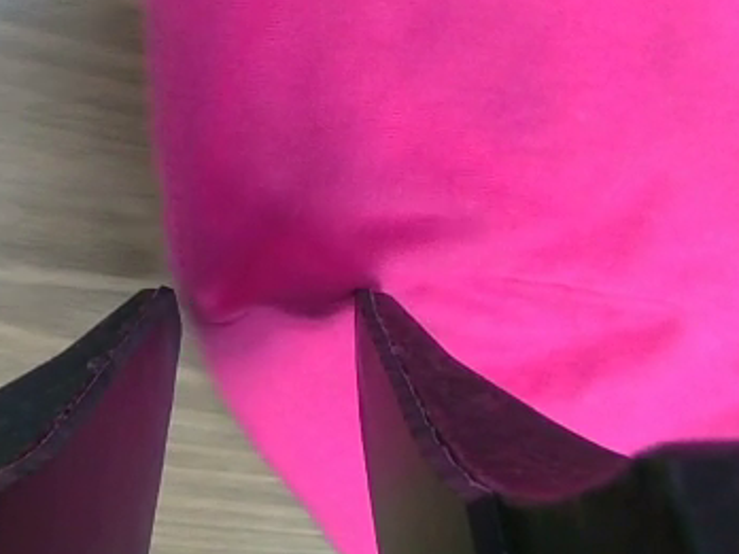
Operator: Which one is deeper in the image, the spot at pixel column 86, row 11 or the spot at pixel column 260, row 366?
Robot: The spot at pixel column 260, row 366
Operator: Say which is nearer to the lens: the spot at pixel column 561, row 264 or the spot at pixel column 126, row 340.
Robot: The spot at pixel column 126, row 340
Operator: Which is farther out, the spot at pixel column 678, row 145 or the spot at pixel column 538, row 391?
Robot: The spot at pixel column 538, row 391
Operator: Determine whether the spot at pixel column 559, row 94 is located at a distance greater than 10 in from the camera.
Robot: No
